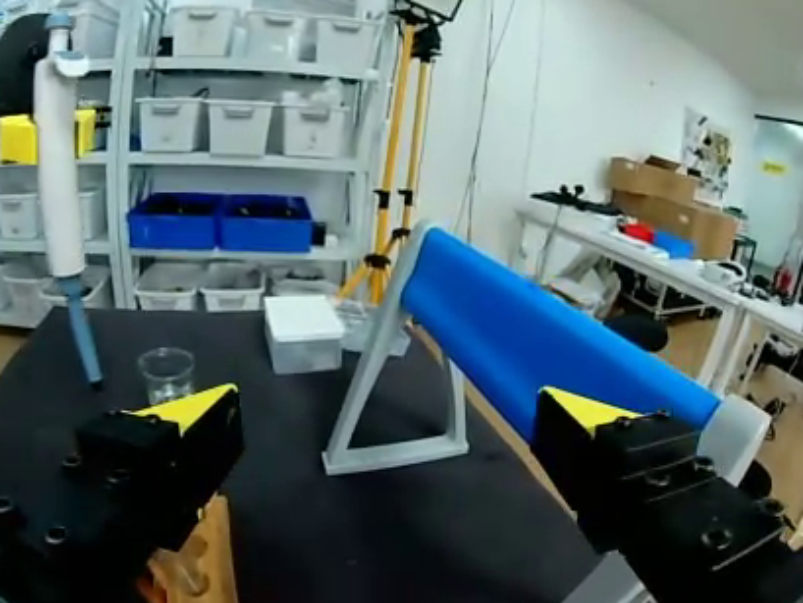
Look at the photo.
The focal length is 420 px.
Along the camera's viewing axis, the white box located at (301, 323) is 58.2 cm out.
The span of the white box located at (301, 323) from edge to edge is 10.8 cm.
